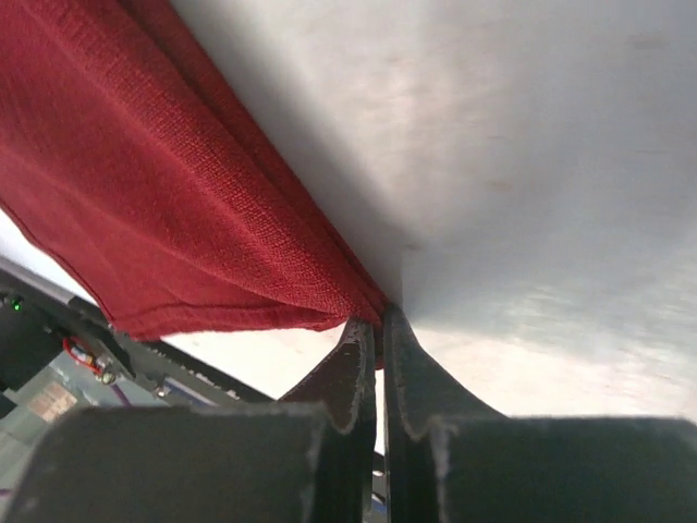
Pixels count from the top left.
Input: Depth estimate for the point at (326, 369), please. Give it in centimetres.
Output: 9.4 cm or so.
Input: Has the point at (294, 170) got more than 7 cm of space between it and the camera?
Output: yep
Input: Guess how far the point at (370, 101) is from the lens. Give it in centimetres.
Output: Around 10.0 cm.
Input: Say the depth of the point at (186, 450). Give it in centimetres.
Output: Its depth is about 3.2 cm.
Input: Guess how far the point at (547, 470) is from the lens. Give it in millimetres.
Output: That's 30 mm.
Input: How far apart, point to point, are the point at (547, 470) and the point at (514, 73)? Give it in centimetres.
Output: 7.0 cm or so.
